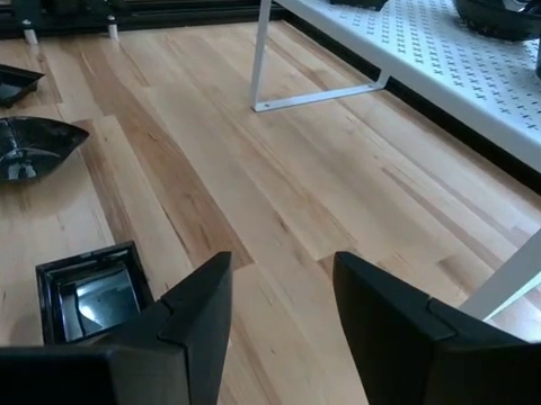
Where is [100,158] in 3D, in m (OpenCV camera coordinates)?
(-0.158, -0.041, 0.330)

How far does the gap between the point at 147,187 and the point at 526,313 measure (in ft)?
1.04

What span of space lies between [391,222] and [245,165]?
5.71 inches

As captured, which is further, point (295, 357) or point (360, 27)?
point (360, 27)

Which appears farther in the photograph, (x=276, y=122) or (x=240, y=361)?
(x=276, y=122)

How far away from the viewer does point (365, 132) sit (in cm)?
43.5

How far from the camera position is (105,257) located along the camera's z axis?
9.52 inches

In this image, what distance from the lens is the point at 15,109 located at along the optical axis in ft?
1.18

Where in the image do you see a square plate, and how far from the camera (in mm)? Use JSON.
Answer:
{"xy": [91, 289], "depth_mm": 231}

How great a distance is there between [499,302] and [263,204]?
18.3 centimetres

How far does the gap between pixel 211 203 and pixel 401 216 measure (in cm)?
17.3

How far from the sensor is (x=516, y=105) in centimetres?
21.4

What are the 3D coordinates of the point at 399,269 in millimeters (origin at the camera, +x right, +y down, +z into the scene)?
(102, 53, 294)

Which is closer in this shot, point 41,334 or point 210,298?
point 210,298

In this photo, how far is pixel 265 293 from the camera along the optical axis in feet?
0.85

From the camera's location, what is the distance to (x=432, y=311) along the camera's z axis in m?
0.07

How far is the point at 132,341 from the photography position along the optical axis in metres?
0.06

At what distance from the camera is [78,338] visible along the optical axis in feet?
0.69
